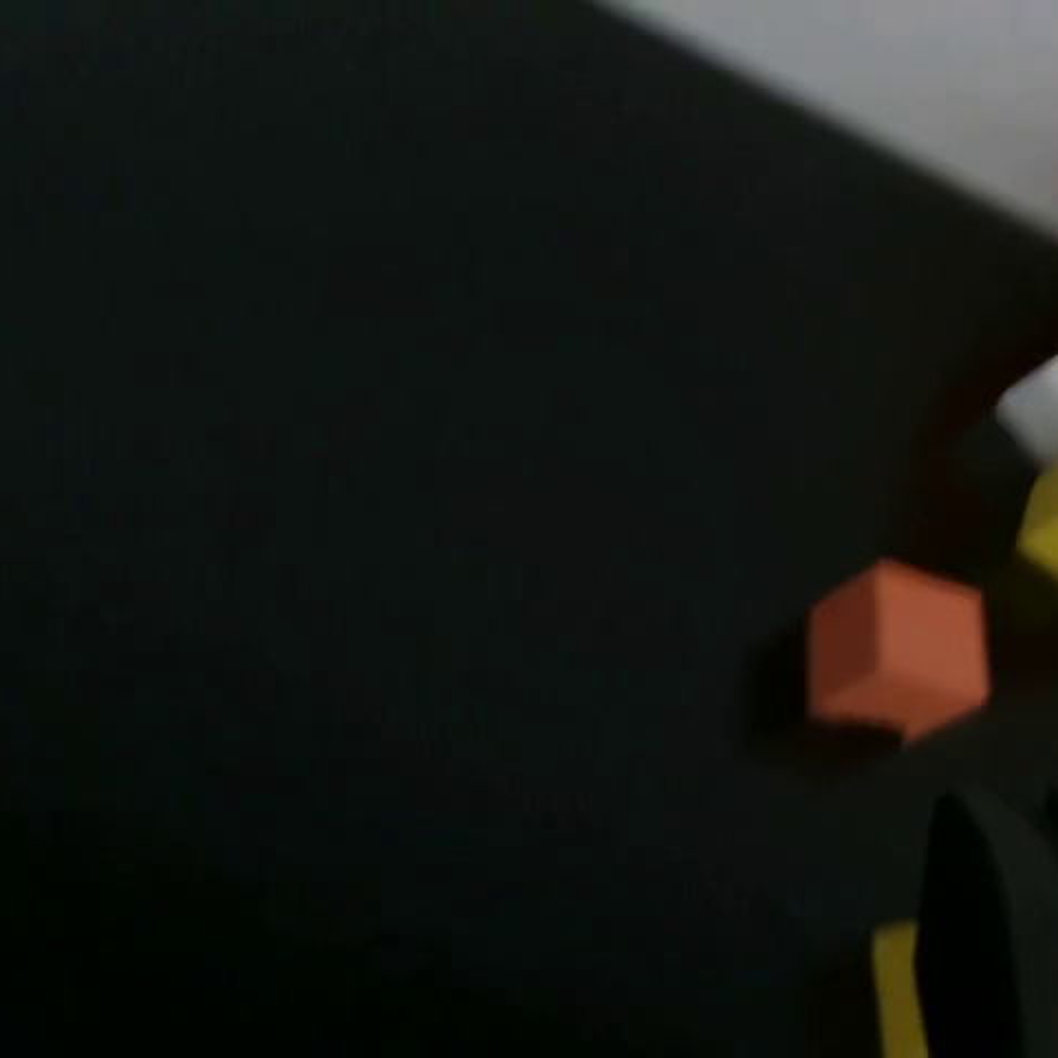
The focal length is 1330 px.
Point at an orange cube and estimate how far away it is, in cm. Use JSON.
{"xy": [898, 651], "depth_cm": 38.1}
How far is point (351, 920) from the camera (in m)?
0.32
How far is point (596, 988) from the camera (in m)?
0.34
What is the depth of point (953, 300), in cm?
53.3
